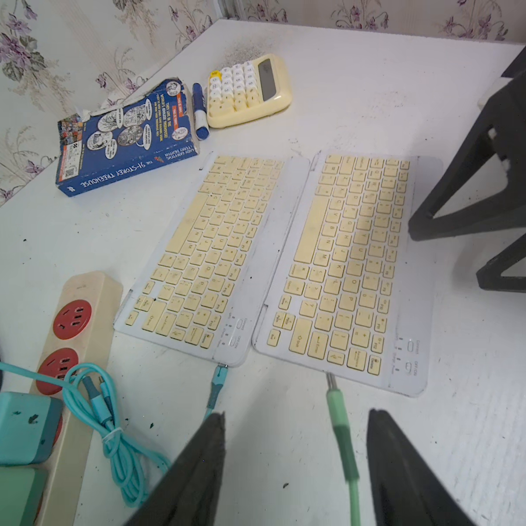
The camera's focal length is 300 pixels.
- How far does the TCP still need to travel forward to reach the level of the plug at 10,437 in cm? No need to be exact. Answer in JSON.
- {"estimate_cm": 6}
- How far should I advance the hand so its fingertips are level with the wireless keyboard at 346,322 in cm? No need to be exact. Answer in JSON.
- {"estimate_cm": 15}
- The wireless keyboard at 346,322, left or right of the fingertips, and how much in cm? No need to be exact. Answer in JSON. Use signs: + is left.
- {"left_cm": -4}
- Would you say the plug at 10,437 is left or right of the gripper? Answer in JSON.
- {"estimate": "left"}
